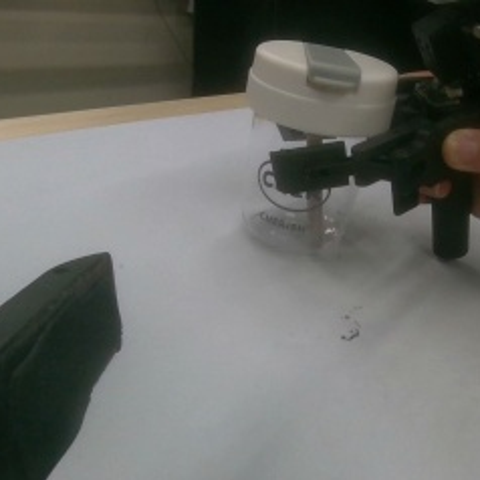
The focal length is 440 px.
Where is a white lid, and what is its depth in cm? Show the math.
Pixel: (335, 107)
Opposite edges: (248, 77), (395, 103)
Apparent span = sqrt((395 - 248)**2 + (103 - 77)**2) = 149 px
Physical span ~ 7.8 cm
Depth = focal length * physical span / apparent span = 440 * 7.8 / 149 = 23.0 cm
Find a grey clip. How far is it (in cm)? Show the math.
Pixel: (331, 67)
Opposite edges: (306, 64), (360, 71)
Apparent span = sqrt((360 - 306)**2 + (71 - 64)**2) = 54 px
Physical span ~ 2.6 cm
Depth = focal length * physical span / apparent span = 440 * 2.6 / 54 = 21.2 cm
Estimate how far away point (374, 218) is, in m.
0.340
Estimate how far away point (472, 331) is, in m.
0.246
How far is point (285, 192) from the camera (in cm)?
23.9
